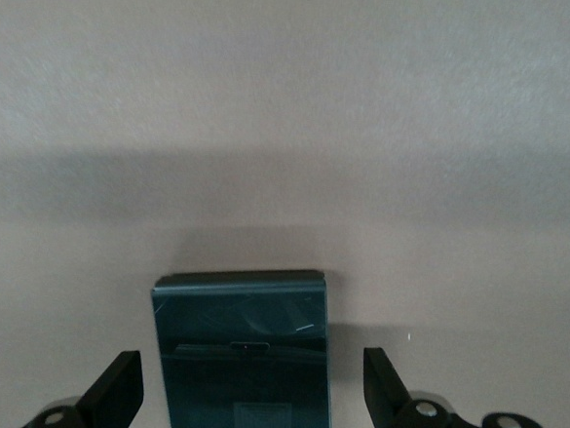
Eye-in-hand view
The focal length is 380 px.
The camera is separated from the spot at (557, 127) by 14.7 centimeters.
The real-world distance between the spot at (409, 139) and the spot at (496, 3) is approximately 5.7 centimeters.
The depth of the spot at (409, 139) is 15.0 centimeters.
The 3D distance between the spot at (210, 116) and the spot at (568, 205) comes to 14.8 centimeters.
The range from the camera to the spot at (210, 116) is 15.2 centimeters.
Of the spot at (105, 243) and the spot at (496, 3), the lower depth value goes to the spot at (496, 3).
